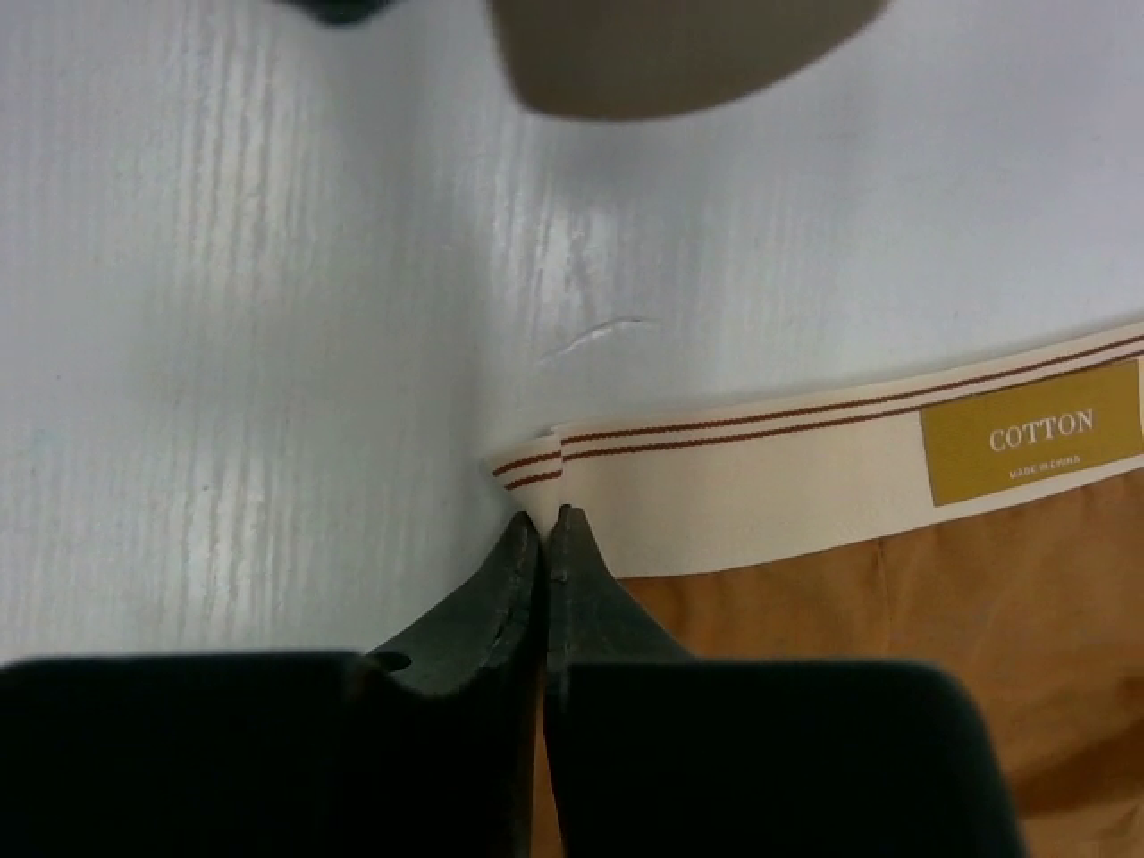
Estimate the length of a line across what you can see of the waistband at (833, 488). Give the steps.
Physical size ≈ 3.7 cm
Edge pixels: (816, 393), (843, 544)
Size in pixels = √((843 − 816)² + (544 − 393)²) = 153 px
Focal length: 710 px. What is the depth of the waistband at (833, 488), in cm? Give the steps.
Depth = focal length × physical size / size in pixels = 710 × 3.7 / 153 = 17.2 cm
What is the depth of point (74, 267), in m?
0.13
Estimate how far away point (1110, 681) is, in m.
0.19
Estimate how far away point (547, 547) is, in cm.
12.2
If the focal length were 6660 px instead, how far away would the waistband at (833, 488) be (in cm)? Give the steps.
Depth = focal length × physical size / size in pixels = 6660 × 3.7 / 153 = 161.1 cm
